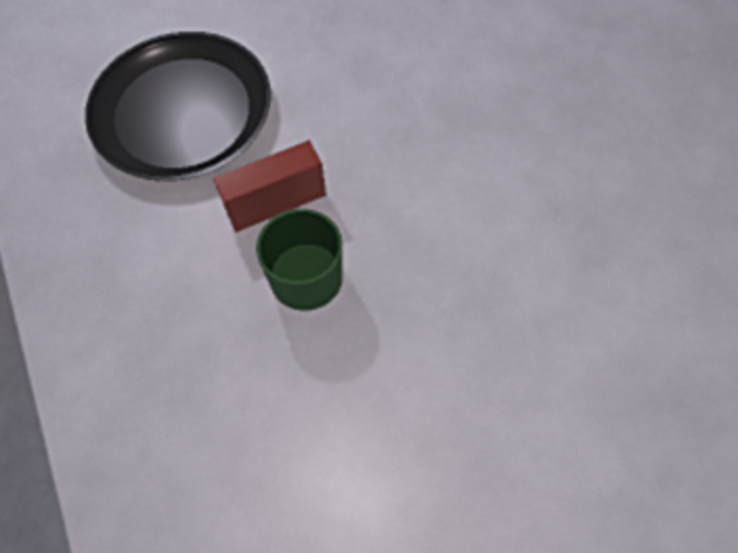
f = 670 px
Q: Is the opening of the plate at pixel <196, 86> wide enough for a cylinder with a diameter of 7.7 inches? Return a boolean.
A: False
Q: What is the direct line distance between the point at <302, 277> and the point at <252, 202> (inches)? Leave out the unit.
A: 2.4
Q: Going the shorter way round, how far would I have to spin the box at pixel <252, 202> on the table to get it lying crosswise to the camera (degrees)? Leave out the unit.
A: 25
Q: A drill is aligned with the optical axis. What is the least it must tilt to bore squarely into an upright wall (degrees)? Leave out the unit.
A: 62
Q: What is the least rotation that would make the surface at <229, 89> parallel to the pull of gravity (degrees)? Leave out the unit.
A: 90
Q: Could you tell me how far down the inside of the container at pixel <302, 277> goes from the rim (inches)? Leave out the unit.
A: 1.5
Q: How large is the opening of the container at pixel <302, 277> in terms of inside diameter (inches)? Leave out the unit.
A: 2.0
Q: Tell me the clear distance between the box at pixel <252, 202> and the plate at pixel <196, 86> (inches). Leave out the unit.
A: 1.0
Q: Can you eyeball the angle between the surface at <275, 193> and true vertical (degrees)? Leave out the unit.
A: 1
